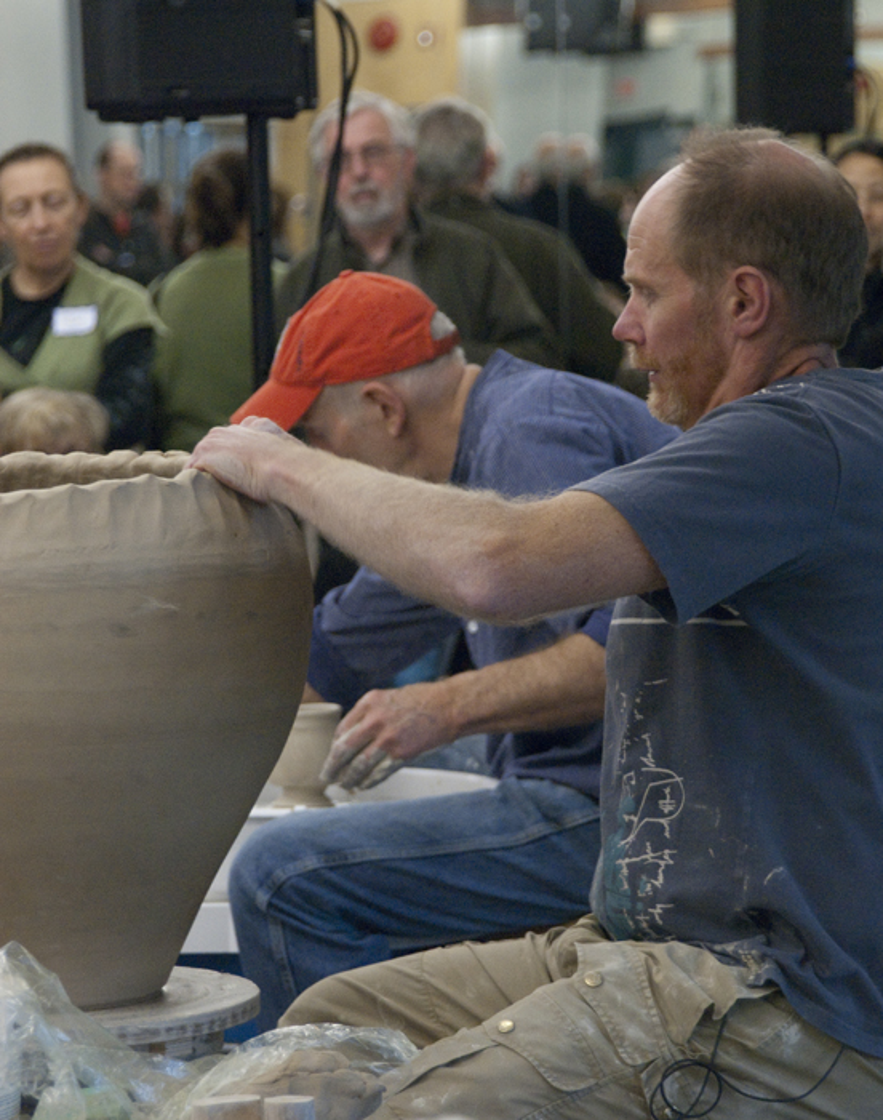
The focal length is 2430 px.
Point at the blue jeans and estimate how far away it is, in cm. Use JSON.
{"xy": [405, 880], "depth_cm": 307.5}
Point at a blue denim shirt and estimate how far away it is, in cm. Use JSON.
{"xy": [507, 463], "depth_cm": 310.6}
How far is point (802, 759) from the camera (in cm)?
244.7
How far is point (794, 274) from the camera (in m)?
2.50
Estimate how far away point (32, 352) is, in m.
4.53
